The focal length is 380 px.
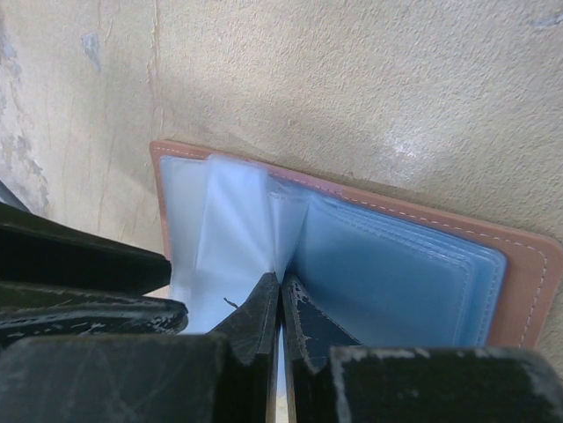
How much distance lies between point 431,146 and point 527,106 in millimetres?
23

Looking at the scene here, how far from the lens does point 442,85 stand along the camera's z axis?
93 millimetres

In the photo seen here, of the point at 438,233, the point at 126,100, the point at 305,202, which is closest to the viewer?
the point at 438,233

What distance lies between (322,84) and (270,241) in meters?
0.055

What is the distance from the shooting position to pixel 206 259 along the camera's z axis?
16.1 centimetres

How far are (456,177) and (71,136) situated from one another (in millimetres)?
225

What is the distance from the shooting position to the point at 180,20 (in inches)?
5.57

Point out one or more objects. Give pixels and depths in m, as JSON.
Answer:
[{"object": "cards", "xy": [399, 272], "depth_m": 0.111}, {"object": "card holder", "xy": [531, 264], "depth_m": 0.093}]

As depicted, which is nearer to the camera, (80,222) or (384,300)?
(384,300)

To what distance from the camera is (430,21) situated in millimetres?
90

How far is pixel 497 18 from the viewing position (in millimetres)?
81

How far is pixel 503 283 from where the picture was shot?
97 mm

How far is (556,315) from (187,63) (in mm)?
144

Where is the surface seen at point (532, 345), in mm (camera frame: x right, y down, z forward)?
(67, 36, 100)

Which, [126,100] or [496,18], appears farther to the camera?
[126,100]

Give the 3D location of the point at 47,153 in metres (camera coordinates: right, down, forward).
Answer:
(-0.167, -0.041, 0.272)

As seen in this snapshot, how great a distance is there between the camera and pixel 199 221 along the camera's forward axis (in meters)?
0.160

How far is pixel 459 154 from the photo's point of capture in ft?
0.314
